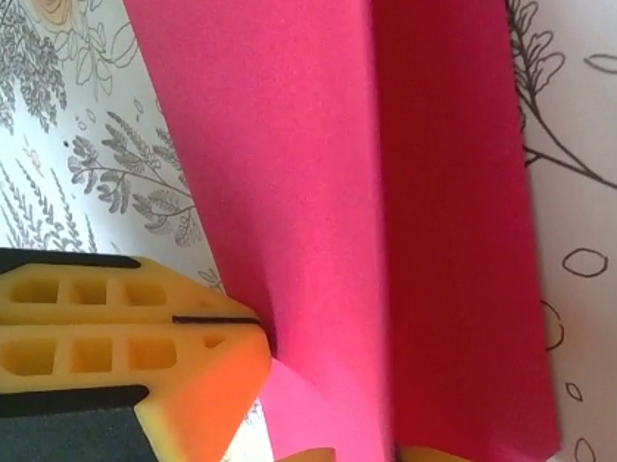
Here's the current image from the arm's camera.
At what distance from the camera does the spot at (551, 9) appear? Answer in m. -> Looks like 0.069 metres.
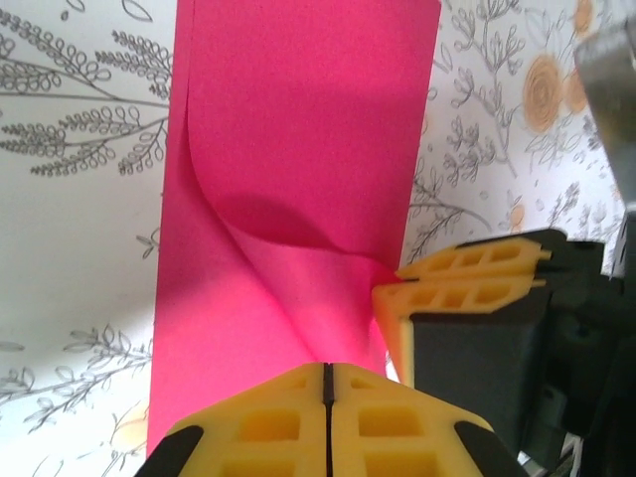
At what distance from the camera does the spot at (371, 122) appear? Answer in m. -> Looks like 0.144 metres.
